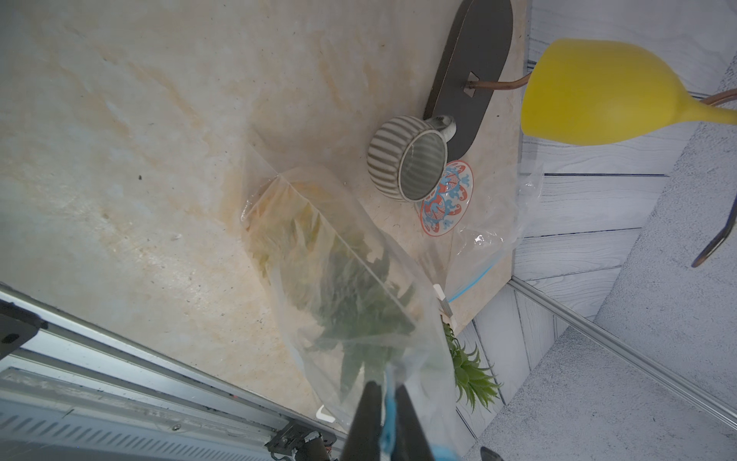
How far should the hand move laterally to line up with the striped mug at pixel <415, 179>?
right by 2.1 in

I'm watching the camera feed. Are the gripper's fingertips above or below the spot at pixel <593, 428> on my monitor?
above

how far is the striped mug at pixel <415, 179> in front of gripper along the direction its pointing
11.4 in

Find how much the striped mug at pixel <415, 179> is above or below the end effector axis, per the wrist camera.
up by 0.1 in

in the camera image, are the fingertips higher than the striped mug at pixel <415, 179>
no

